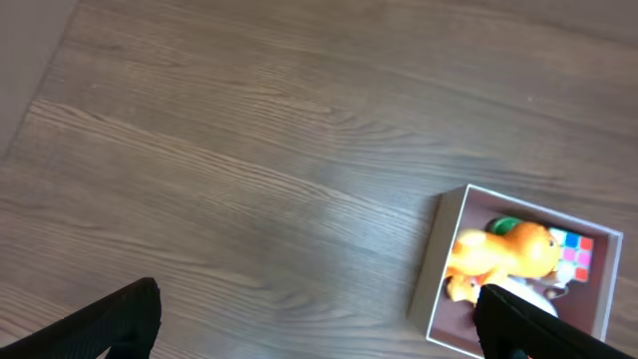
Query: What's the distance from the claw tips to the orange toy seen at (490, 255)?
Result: 15 inches away.
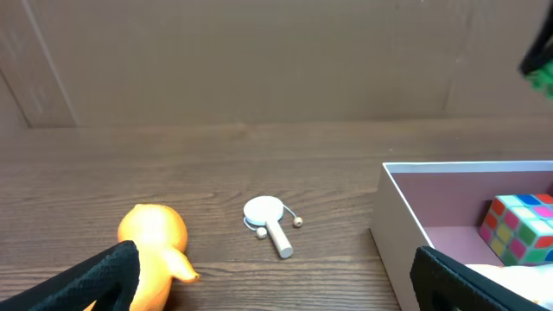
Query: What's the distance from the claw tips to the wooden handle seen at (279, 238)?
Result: 8 inches away.
